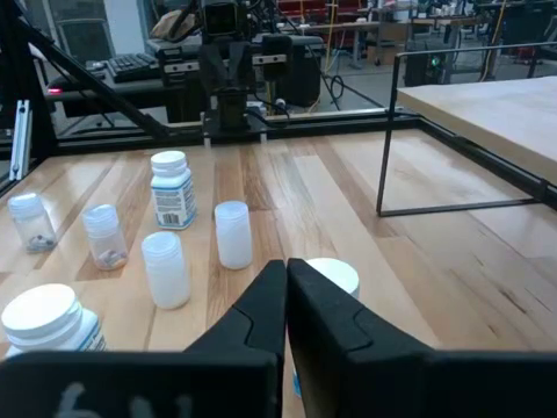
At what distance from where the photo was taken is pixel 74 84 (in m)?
0.976

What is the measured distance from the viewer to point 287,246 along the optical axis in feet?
1.315

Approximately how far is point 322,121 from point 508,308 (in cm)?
55.6

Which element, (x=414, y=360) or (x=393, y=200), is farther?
(x=393, y=200)

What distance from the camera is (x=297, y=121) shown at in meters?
0.783

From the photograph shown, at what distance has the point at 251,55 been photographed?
51.0cm

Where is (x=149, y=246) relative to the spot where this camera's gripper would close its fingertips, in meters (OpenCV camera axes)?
(-0.107, 0.011, 0.187)

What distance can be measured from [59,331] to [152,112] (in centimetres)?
95.2

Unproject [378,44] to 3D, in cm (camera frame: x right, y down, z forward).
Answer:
(94.0, -155.1, 363.2)

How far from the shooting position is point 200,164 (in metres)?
0.625

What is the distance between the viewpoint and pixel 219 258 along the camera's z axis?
1.217 feet

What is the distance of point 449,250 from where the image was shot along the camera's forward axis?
39.2cm

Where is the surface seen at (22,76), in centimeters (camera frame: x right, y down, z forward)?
(-45.8, -23.8, 63.7)

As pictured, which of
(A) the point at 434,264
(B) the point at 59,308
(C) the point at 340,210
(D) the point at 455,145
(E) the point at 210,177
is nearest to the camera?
(B) the point at 59,308

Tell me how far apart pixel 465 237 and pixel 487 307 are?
4.22 inches

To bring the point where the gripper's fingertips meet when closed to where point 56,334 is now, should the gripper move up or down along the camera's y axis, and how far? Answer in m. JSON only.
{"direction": "down", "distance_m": 0.049}

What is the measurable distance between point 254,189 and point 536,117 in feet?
1.094

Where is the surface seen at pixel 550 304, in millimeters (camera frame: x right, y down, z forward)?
(220, 78, 320)

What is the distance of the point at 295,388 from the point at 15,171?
61.0 cm

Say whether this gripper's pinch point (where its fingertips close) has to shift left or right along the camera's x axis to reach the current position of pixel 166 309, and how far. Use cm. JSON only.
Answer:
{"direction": "left", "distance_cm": 9.9}

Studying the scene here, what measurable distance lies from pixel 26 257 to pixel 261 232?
0.261 metres

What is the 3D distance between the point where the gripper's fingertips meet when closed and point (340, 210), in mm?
366

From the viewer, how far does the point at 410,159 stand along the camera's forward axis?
1.997 ft

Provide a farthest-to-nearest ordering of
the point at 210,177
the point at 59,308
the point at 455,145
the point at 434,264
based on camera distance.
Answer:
1. the point at 455,145
2. the point at 210,177
3. the point at 434,264
4. the point at 59,308

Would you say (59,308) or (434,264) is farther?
(434,264)

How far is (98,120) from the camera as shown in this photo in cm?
100.1
